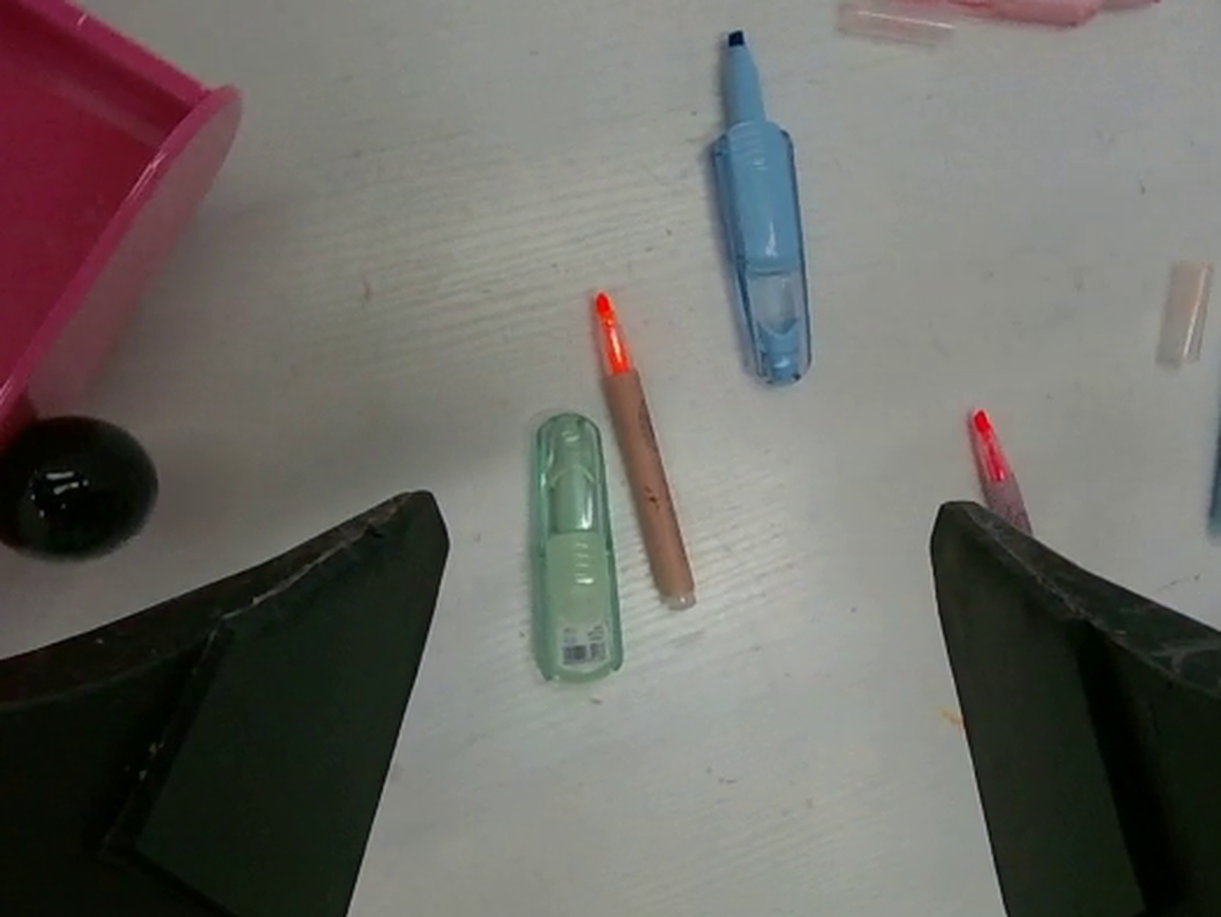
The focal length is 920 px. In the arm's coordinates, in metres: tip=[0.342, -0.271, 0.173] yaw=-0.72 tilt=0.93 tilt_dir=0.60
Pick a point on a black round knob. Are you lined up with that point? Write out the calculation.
Black round knob: pixel (75, 479)
Going straight down, the gripper lands at: (555, 469)
Gap right in the picture ≈ -0.107 m
Gap up in the picture ≈ 0.003 m
Picture right, in the arm's axes = (cos(yaw), sin(yaw)) = (cos(-0.72), sin(-0.72)) = (0.752, -0.659)
Picture up, in the arm's axes = (-sin(yaw), cos(yaw)) = (0.659, 0.752)
Move = gap right × picture right + gap up × picture up = -0.107 × (0.752, -0.659) + 0.003 × (0.659, 0.752) = (-0.078, 0.073) m
New position = tip + move = (0.342, -0.271) + (-0.078, 0.073) = (0.264, -0.198) m
Distance to move = √((-0.078)² + 0.073²) = 0.107 m
Lined up (within 0.02 m)? 0.107 ≥ 0.02, so no
